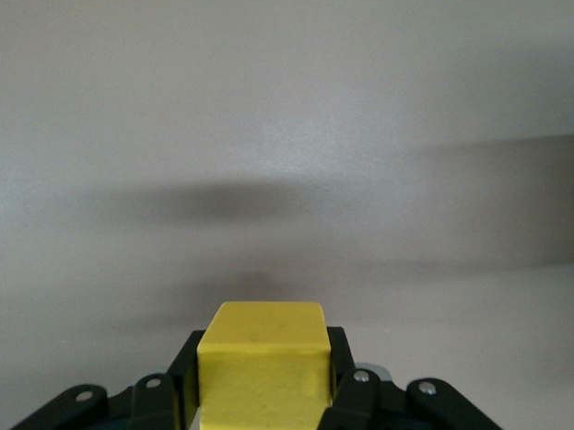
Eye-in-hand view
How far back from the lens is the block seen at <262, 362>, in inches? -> 5 in or so.
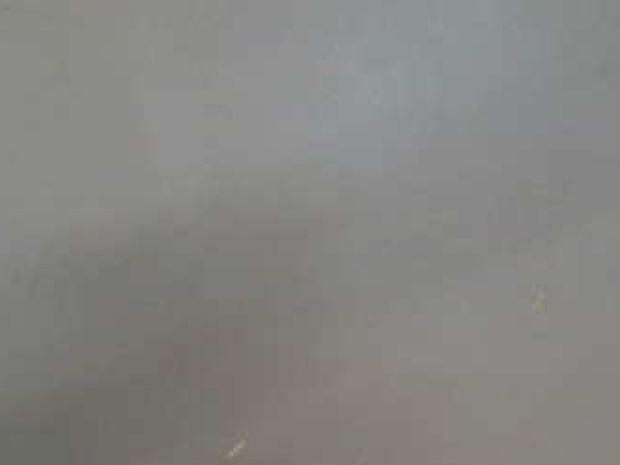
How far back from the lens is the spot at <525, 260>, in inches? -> 20 in or so.
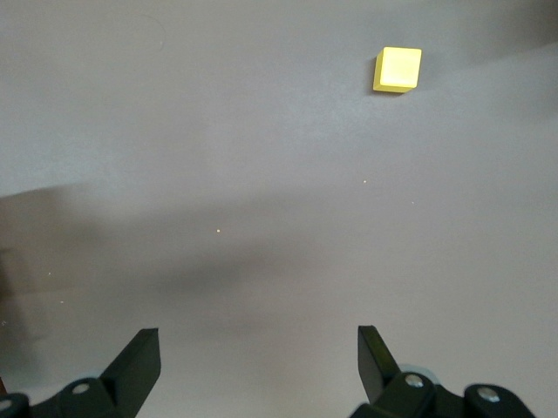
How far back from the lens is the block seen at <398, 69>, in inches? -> 17 in or so.
